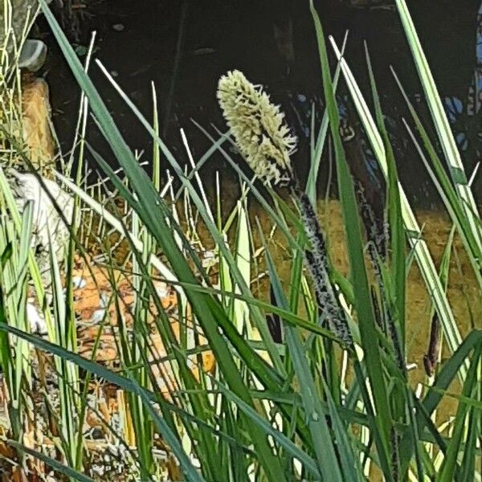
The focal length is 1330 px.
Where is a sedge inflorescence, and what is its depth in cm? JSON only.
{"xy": [278, 169], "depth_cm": 48.1}
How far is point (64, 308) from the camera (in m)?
0.712
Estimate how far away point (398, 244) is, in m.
0.516
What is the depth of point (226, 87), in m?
0.496
